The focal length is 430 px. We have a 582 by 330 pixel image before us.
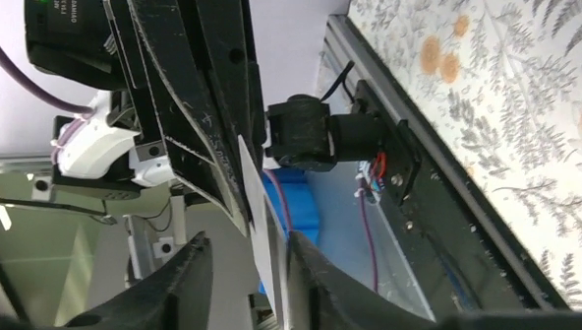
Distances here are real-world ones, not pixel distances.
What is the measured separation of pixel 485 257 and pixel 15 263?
402.7 centimetres

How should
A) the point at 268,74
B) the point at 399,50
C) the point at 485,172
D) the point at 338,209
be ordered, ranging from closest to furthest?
the point at 485,172 < the point at 399,50 < the point at 338,209 < the point at 268,74

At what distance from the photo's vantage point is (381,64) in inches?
23.01

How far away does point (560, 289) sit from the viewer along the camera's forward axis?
12.09 inches

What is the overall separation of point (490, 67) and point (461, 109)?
5.1cm

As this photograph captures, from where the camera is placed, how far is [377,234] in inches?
23.63

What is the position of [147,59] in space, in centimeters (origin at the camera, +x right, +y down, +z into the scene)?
(-7.1, -5.2, 20.8)

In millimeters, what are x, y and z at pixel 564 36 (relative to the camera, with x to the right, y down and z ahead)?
(181, -85, 302)

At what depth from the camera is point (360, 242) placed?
0.665 metres

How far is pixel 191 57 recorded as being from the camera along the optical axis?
0.646ft

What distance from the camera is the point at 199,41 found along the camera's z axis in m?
0.201

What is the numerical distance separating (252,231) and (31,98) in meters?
0.773

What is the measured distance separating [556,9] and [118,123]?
348 mm

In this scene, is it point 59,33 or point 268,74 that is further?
point 268,74

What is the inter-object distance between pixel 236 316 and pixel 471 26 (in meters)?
2.351

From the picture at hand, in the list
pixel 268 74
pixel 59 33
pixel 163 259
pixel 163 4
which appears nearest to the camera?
pixel 163 4

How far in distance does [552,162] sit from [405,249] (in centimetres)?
23.3

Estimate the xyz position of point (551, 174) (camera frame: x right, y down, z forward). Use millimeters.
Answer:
(181, 7, 313)

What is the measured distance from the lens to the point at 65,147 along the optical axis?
1.521 ft

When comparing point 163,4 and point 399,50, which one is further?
point 399,50

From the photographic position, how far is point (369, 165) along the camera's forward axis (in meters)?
0.605

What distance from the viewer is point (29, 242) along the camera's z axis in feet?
11.151

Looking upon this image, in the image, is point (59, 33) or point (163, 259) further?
point (163, 259)
